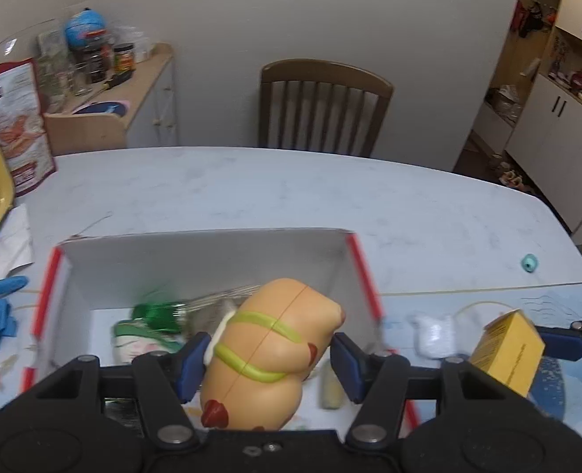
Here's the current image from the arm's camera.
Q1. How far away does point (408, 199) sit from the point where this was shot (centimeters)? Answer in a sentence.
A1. Point (408, 199) appears at a camera distance of 53.9 cm.

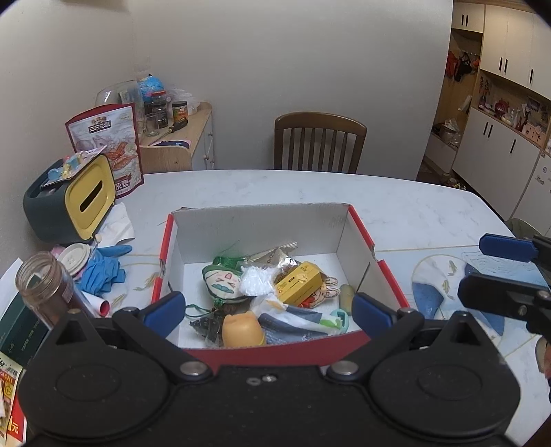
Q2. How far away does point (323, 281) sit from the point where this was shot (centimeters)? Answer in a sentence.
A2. Point (323, 281) appears at a camera distance of 36.0 cm.

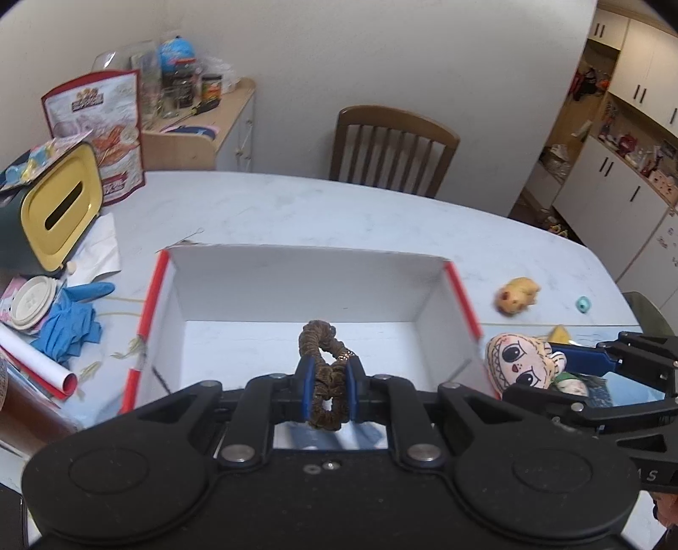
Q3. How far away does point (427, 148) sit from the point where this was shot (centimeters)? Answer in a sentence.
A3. Point (427, 148) appears at a camera distance of 104.0 cm.

